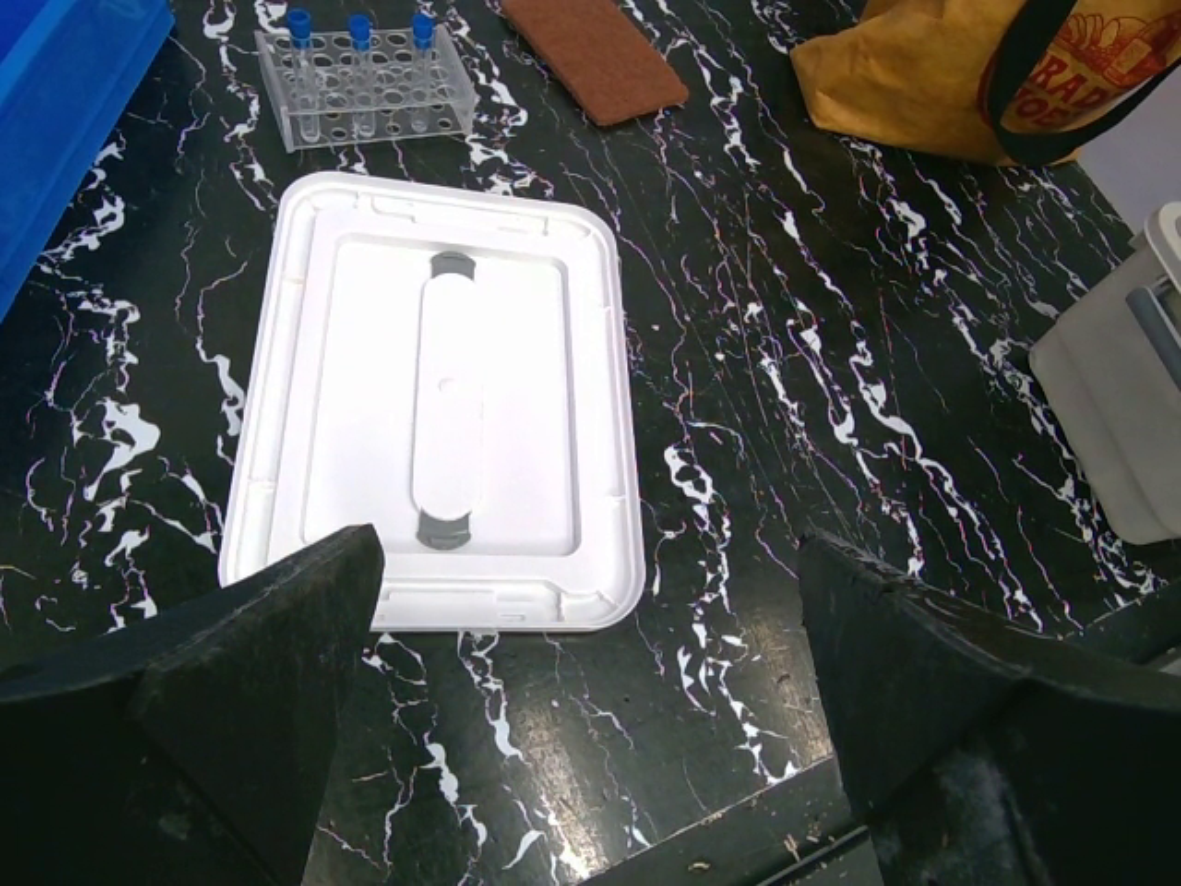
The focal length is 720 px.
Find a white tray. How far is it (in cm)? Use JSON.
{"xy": [456, 395], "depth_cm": 43.3}
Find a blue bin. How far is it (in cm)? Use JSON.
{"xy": [76, 56], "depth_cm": 41.0}
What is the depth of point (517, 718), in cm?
36.8
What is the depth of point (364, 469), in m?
0.400
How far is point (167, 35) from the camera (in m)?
0.498
